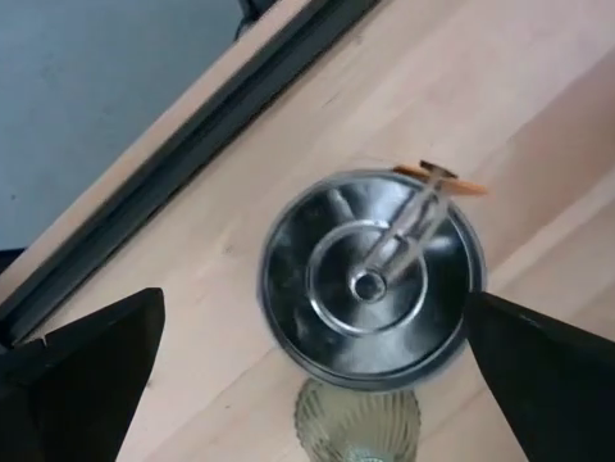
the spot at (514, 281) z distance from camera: 229mm
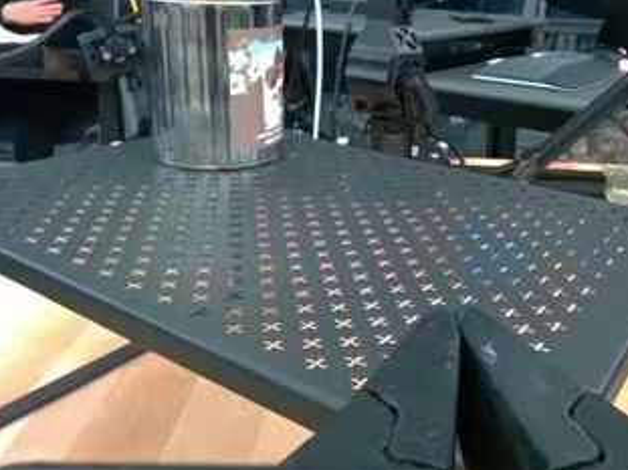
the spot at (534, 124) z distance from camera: 1145mm
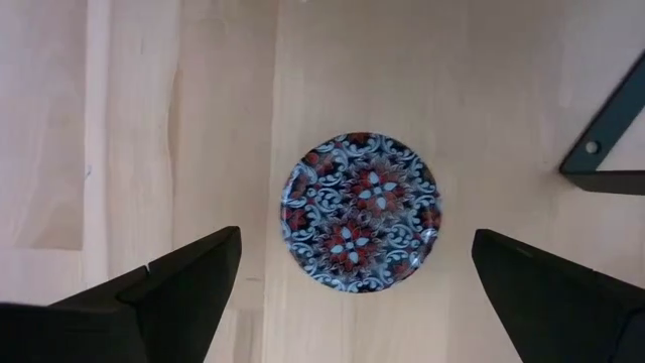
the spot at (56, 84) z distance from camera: 161mm
